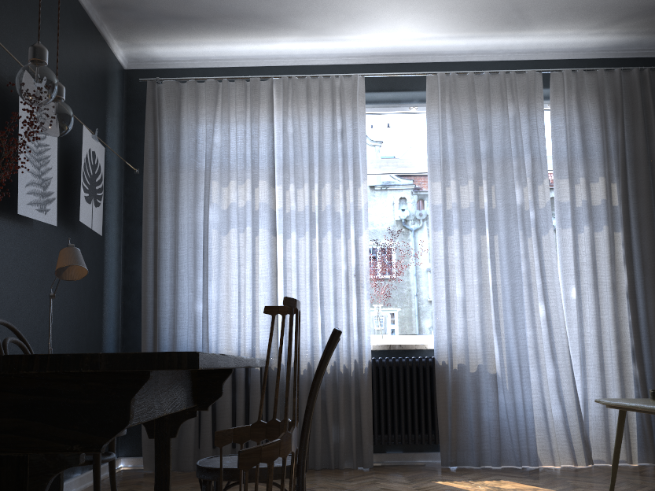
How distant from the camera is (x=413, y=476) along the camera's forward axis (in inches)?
170

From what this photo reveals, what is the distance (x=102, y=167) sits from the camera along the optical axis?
434 cm

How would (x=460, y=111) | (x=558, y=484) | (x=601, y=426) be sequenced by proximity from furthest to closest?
(x=460, y=111) > (x=601, y=426) > (x=558, y=484)

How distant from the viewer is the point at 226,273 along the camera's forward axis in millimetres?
4866

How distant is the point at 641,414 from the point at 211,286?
3077mm

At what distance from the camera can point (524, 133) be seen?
5090 mm

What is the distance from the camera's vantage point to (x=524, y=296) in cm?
484

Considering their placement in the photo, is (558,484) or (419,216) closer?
(558,484)

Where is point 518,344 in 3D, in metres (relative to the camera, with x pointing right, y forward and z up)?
(1.30, 4.76, -0.67)

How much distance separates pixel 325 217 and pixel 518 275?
139 centimetres

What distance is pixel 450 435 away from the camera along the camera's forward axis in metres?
4.66

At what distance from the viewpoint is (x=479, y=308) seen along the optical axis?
485 centimetres

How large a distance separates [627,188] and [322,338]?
2.38 m

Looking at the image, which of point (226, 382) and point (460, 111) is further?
point (460, 111)

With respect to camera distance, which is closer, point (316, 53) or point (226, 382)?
point (226, 382)

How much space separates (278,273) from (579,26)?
270 centimetres

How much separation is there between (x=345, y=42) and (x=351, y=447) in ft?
9.37

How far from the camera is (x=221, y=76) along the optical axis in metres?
5.31

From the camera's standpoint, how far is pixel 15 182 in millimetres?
3322

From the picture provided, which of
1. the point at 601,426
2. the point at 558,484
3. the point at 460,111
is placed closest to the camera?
the point at 558,484

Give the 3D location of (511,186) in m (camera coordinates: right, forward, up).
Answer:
(1.29, 4.95, 0.41)

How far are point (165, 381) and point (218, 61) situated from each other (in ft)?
12.5

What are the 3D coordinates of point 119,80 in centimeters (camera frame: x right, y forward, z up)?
(-153, 518, 122)
